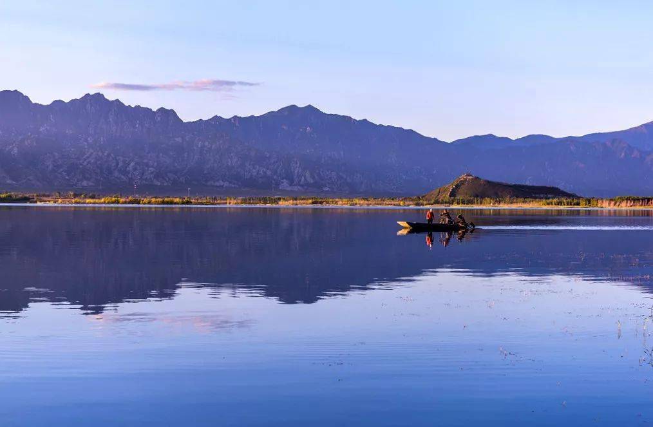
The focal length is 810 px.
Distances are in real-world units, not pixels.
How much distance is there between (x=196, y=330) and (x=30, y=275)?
18.6m

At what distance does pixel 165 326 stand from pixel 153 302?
583cm

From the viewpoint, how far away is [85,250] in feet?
186

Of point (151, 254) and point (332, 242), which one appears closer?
point (151, 254)

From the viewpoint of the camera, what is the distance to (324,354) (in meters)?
22.2

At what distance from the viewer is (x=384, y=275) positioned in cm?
4328

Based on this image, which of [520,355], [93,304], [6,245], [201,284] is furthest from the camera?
[6,245]

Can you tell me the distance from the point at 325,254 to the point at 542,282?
19.6 metres

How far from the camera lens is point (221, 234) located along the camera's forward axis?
7769 centimetres

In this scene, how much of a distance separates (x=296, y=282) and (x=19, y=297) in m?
12.8

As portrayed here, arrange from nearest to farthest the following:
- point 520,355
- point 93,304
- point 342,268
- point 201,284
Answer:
point 520,355, point 93,304, point 201,284, point 342,268

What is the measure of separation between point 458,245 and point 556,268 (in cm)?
2202

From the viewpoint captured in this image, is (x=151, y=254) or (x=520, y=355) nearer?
(x=520, y=355)

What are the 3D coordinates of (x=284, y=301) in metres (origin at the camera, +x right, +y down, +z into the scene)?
(-1.66, 3.51, 32.56)

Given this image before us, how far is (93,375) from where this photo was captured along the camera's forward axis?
1942 centimetres

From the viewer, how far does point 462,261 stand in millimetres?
52938

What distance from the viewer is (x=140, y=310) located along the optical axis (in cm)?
2967

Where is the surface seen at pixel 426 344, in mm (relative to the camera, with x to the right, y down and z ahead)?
(2900, 3804, 23547)

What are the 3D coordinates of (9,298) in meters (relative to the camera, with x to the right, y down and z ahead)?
(-12.66, 3.40, 32.53)

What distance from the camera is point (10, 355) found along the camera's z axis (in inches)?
846

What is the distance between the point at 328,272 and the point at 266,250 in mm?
14472

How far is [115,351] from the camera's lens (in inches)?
872

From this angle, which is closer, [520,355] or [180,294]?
[520,355]
